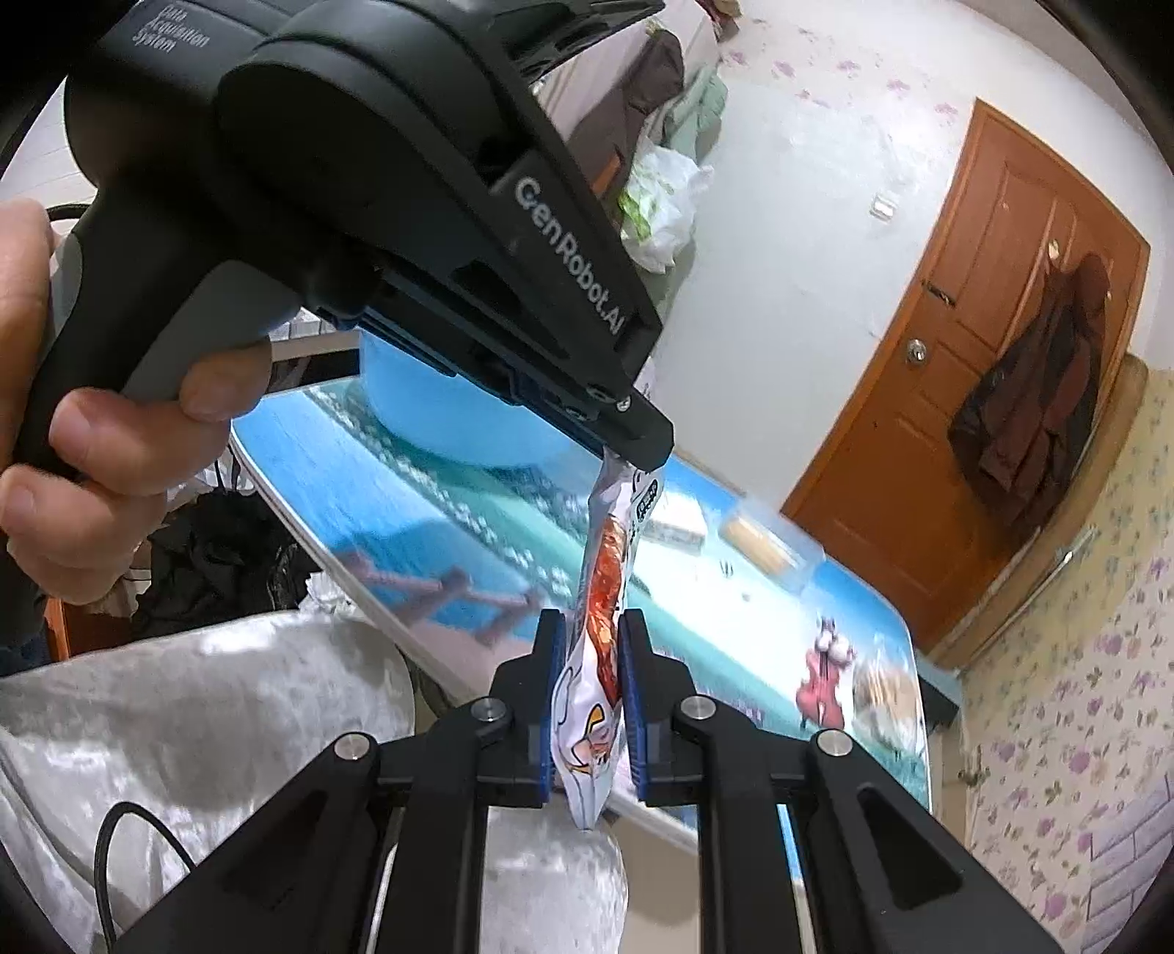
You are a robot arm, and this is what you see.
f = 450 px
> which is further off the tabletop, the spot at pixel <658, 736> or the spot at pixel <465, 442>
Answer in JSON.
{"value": "spot at pixel <658, 736>"}
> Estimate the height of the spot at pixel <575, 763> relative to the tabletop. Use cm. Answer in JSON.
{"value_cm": 8.1}
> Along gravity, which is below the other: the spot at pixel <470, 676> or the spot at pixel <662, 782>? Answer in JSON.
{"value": "spot at pixel <470, 676>"}
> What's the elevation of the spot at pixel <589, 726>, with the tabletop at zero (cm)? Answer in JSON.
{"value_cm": 8.5}
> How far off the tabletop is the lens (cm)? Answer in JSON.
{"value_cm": 17.5}
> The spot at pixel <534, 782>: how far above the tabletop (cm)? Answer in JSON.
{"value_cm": 10.4}
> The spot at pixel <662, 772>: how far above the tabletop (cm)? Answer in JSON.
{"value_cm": 11.2}
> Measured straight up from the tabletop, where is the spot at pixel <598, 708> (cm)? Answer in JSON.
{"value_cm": 8.7}
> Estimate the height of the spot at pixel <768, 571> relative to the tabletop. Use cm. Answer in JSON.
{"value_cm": 0.0}
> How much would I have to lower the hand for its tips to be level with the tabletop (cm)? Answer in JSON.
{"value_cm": 8.0}
